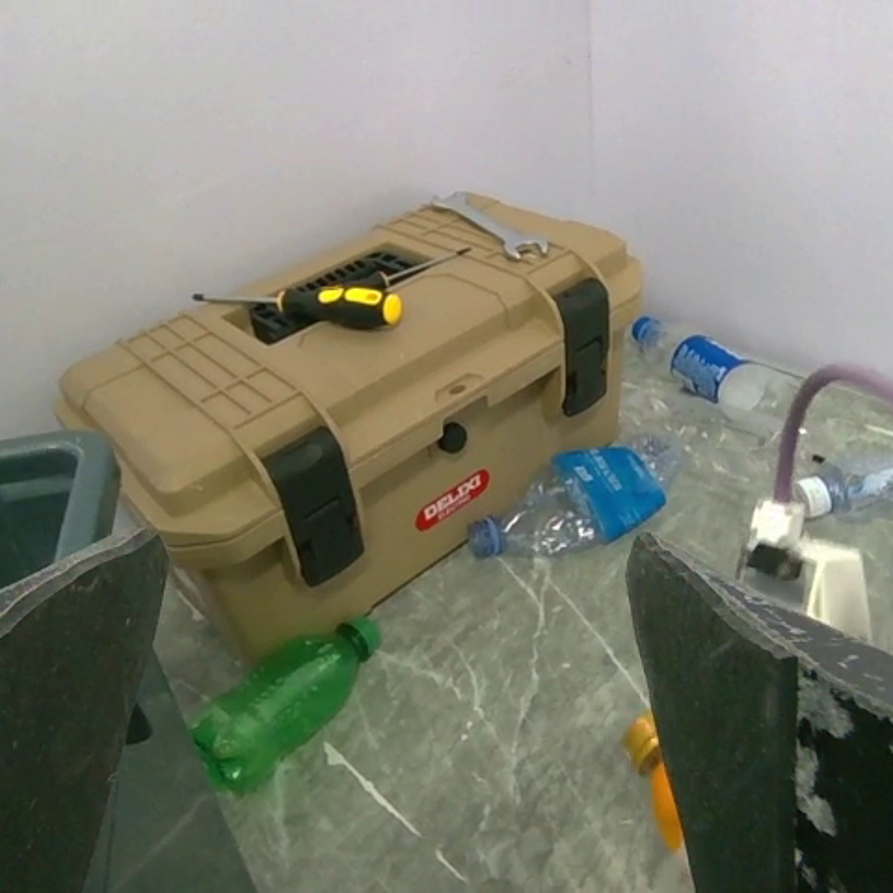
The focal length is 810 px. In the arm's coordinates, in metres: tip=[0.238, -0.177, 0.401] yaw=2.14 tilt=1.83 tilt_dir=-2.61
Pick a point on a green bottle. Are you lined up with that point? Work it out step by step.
Green bottle: at (261, 720)
Where the gripper would land if it went straight down: below the image
Error right in the image ≈ -0.154 m
Error up in the image ≈ 0.216 m
Image right, in the arm's axes = (cos(yaw), sin(yaw)) = (cos(2.14), sin(2.14)) = (-0.539, 0.842)
Image up, in the arm's axes = (-sin(yaw), cos(yaw)) = (-0.842, -0.539)
Move = error right × image right + error up × image up = -0.154 × (-0.539, 0.842) + 0.216 × (-0.842, -0.539) = (-0.099, -0.246) m
New position = tip + move = (0.238, -0.177) + (-0.099, -0.246) = (0.139, -0.423) m
Distance to move = √((-0.099)² + (-0.246)²) = 0.265 m
Lined up (within 0.02 m)? 0.265 ≥ 0.02, so no
